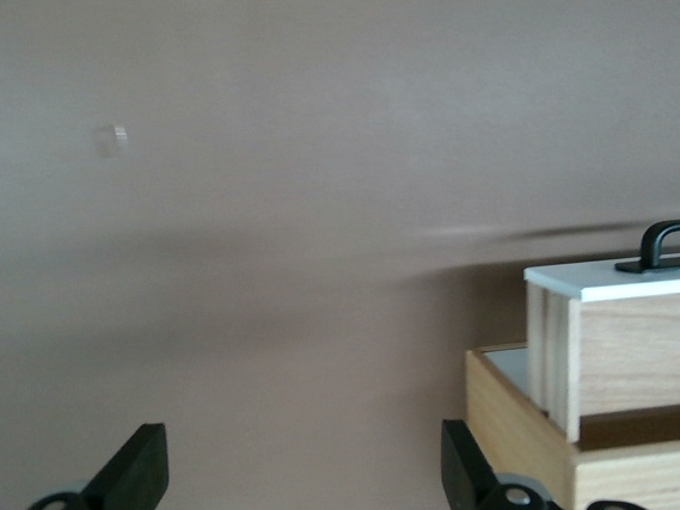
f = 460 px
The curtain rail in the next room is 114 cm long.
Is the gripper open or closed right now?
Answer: It's open
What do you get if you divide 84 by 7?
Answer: 84 divided by 7 is 12.
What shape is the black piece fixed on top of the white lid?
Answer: A curved arch
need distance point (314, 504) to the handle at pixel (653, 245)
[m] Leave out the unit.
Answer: 0.438
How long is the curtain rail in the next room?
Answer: The curtain rail is 114 cm long.
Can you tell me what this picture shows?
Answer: Two dark gripper fingers reach in from the bottom edge in front of a plain, dull surface, with a light wooden box-like object with a white top and a black handle on the right.
